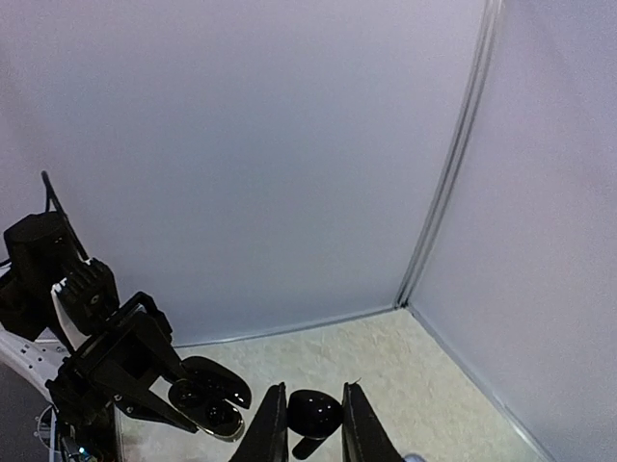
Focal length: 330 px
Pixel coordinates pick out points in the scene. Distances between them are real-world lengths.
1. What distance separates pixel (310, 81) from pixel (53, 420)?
About 28.3 in, straight-line.
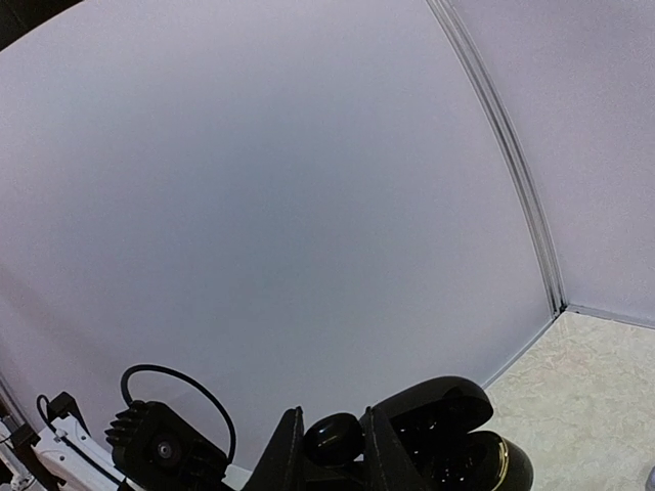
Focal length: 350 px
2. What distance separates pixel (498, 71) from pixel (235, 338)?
About 25.9 in, straight-line.
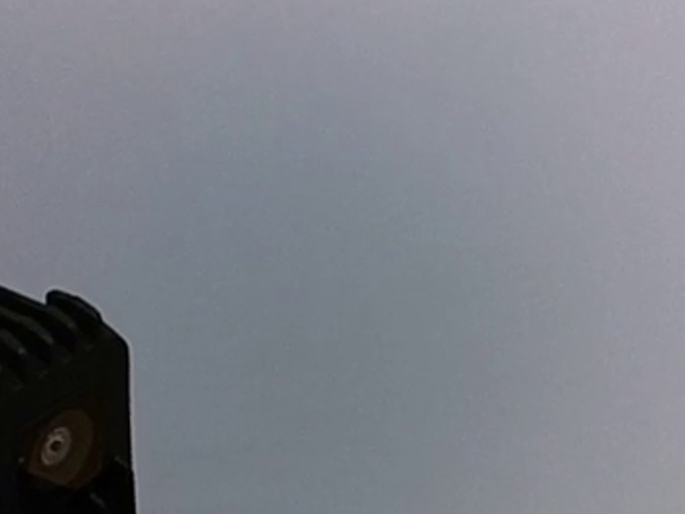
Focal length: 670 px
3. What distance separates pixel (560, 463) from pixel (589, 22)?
About 14.3 in, straight-line.
